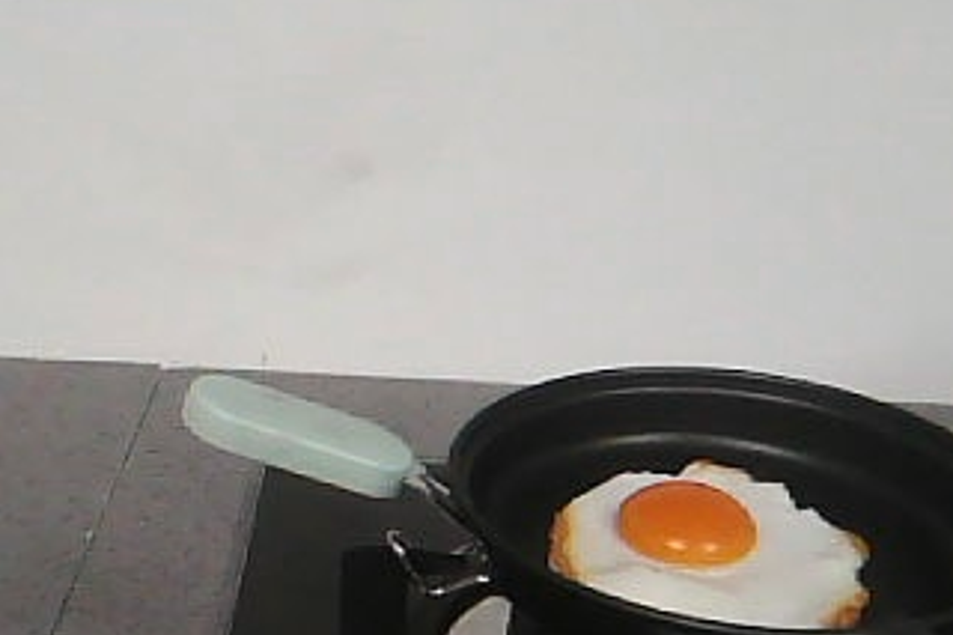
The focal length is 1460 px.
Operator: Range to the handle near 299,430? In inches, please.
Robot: Approximately 15.4 inches
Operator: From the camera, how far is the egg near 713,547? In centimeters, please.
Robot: Approximately 41.4 centimeters
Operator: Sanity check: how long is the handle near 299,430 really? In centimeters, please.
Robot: Approximately 6.7 centimeters
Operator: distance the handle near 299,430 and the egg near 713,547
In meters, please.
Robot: Approximately 0.123 meters
